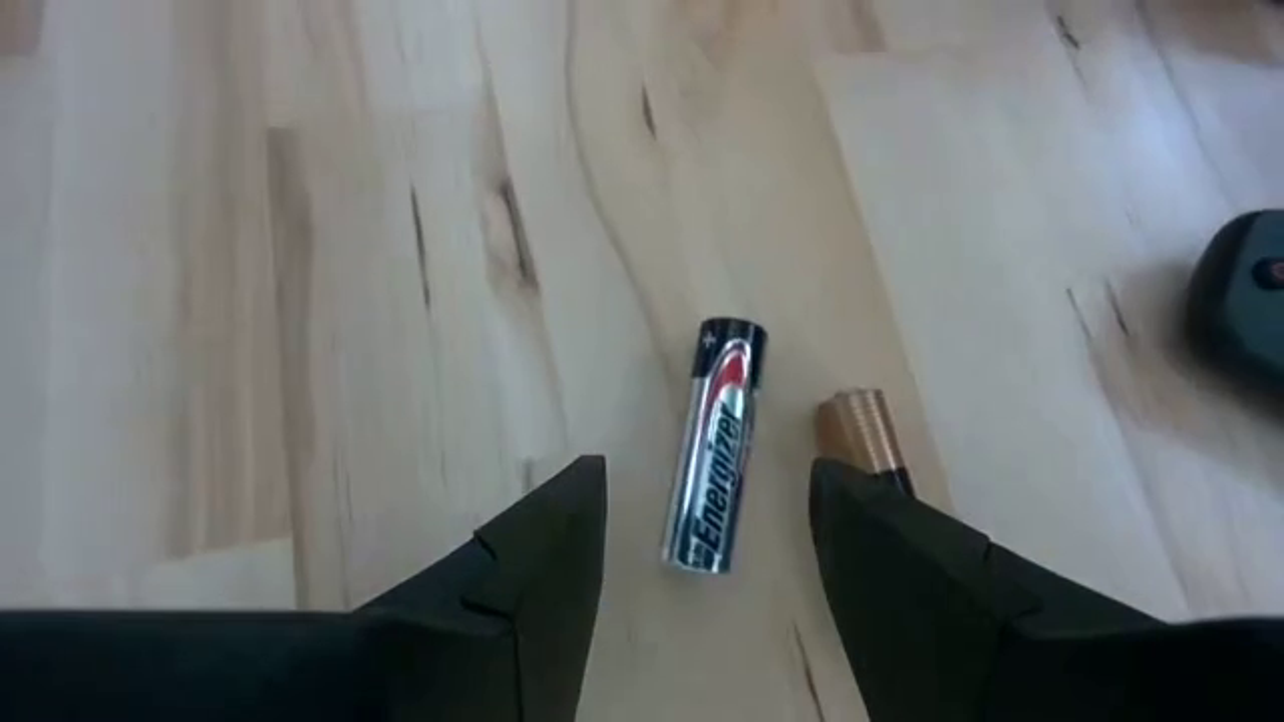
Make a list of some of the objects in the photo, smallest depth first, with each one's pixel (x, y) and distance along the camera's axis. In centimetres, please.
- silver Energizer battery: [703, 512]; 12.0 cm
- black plastic device: [1234, 311]; 13.4 cm

